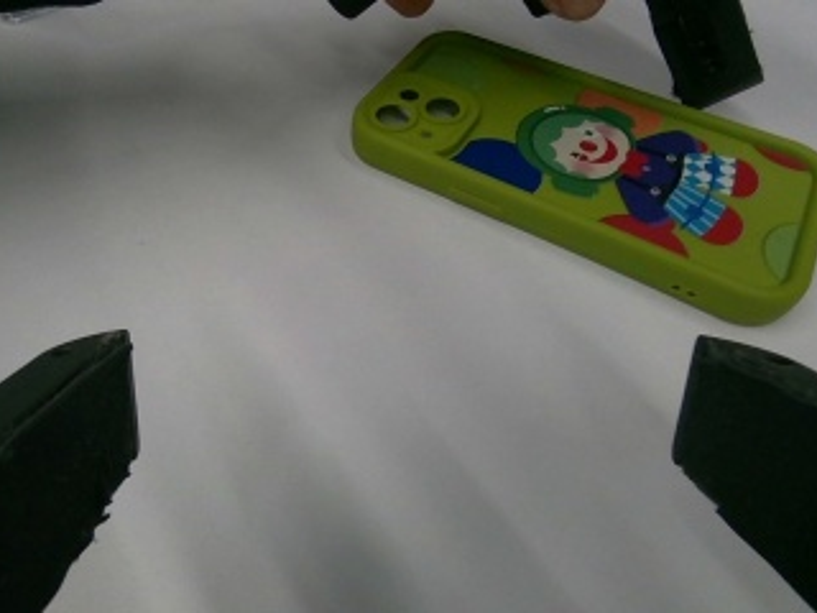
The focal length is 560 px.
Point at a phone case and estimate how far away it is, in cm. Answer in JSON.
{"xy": [677, 195], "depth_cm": 17.7}
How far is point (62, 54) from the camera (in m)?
0.243
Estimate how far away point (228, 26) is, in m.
0.251
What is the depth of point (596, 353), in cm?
15.8
